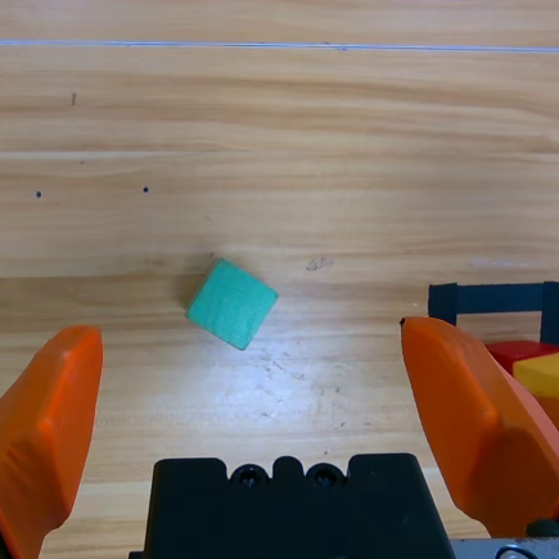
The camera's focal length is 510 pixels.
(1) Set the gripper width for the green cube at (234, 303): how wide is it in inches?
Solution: Around 1.6 inches.
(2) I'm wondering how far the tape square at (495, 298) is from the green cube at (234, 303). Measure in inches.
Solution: Around 7.4 inches.
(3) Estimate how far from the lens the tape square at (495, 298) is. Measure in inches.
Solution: Around 13.6 inches.
